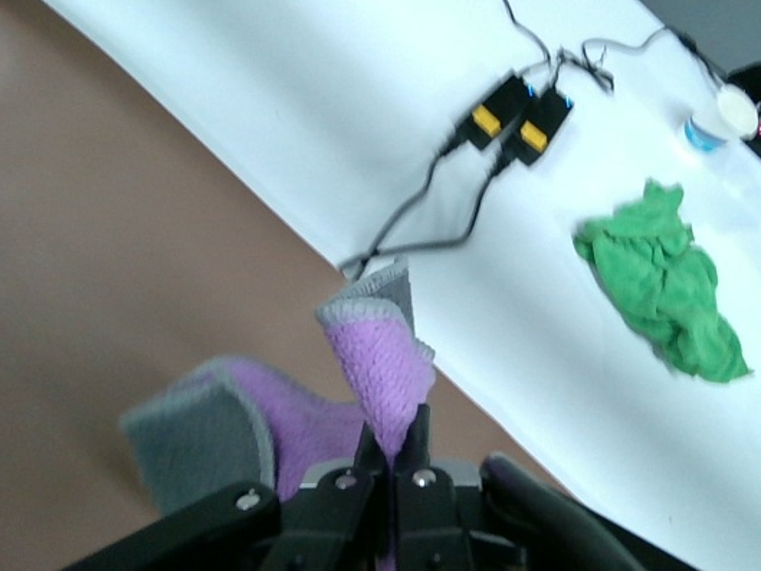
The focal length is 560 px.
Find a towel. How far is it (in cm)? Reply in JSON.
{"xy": [656, 276], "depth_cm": 60.3}
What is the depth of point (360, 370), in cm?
17.2
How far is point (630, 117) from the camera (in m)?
0.751
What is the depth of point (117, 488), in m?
0.384
